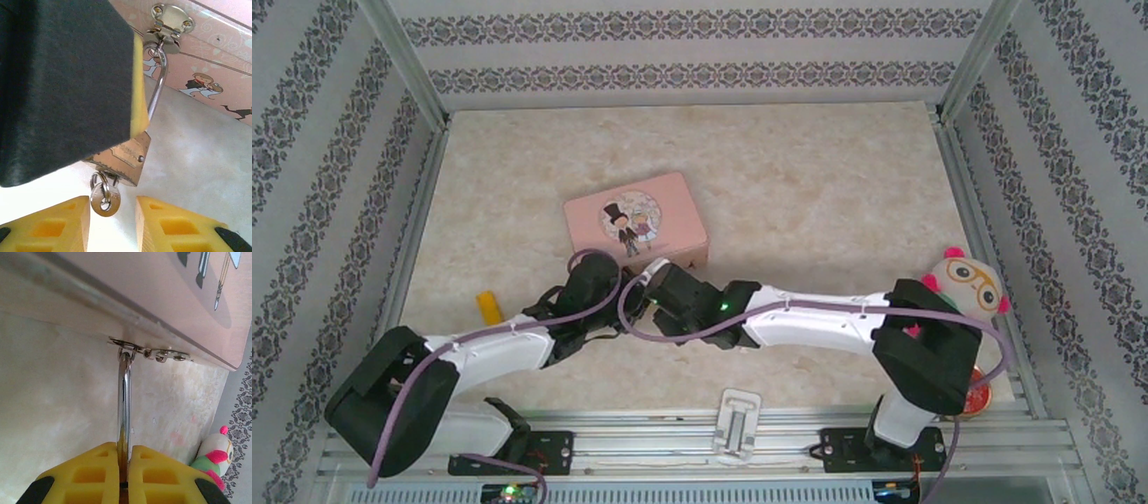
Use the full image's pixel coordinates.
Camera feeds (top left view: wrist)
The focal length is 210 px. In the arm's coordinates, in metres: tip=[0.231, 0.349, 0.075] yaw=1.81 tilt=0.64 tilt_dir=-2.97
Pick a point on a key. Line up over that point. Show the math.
Key: at (104, 201)
Spot straight below the gripper: (113, 206)
Error right in the picture ~ -0.004 m
Error up in the picture ~ 0.003 m
Picture right, in the arm's axes = (cos(yaw), sin(yaw)) = (cos(1.81), sin(1.81)) = (-0.237, 0.972)
Picture up, in the arm's axes = (-sin(yaw), cos(yaw)) = (-0.972, -0.237)
Move = error right * picture right + error up * picture up = -0.004 * (-0.237, 0.972) + 0.003 * (-0.972, -0.237) = (-0.002, -0.005) m
New position = tip + move = (0.231, 0.349) + (-0.002, -0.005) = (0.229, 0.344) m
Length of the move = sqrt((-0.002)**2 + (-0.005)**2) = 0.005 m
Lined up before the move (within 0.02 m)? 0.005 < 0.02, so yes
